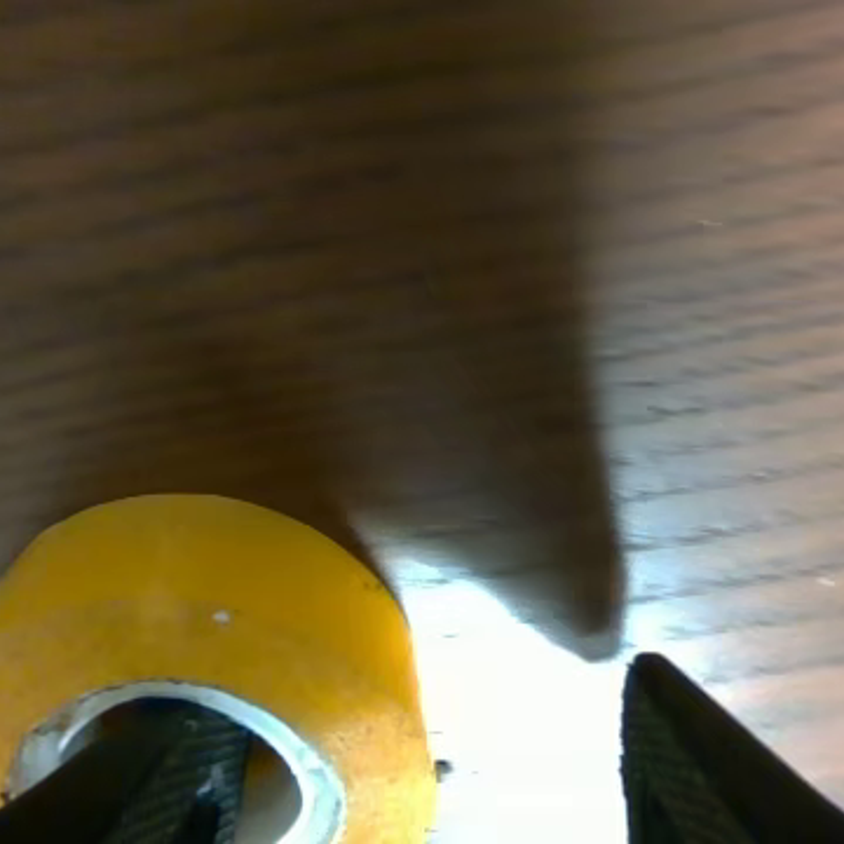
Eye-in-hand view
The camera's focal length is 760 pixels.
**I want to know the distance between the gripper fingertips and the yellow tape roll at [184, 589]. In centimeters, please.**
It measures 3.7 centimeters.

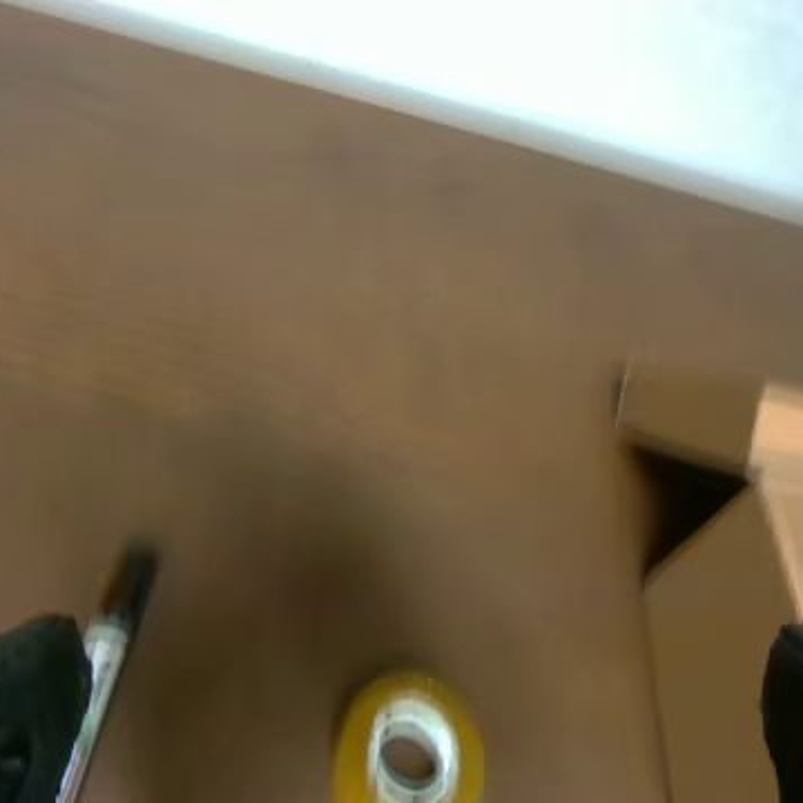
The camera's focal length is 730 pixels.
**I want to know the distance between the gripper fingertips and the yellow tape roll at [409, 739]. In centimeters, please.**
It measures 20.8 centimeters.

